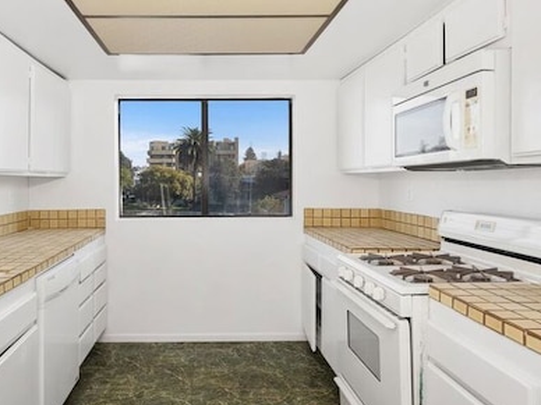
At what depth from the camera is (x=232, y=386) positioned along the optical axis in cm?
302

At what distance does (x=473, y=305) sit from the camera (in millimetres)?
1594

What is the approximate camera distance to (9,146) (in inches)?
92.6

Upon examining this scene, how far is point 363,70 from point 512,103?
156 centimetres

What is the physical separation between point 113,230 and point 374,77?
2354 millimetres

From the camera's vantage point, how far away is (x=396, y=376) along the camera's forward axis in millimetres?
1975

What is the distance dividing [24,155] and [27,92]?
1.36ft

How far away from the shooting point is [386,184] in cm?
383

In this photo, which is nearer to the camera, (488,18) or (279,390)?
(488,18)

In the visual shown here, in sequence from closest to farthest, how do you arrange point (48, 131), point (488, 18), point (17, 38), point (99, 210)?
point (488, 18), point (17, 38), point (48, 131), point (99, 210)

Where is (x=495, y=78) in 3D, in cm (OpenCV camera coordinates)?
(86, -49, 185)

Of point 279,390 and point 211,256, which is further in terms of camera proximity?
point 211,256

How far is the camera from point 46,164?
2.96m

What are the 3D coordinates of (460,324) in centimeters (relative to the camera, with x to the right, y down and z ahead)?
(64, 42, 168)

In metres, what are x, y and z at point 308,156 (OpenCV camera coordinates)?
(0.31, -0.40, 3.89)

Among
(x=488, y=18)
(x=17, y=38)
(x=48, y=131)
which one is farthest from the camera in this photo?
(x=48, y=131)

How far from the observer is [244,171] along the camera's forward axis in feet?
13.3

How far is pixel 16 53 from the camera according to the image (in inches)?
95.9

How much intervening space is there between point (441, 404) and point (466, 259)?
953 mm

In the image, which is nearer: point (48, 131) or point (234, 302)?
point (48, 131)

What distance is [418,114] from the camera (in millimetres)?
2419

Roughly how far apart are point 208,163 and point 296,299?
4.56ft

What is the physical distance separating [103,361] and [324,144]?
2486 millimetres
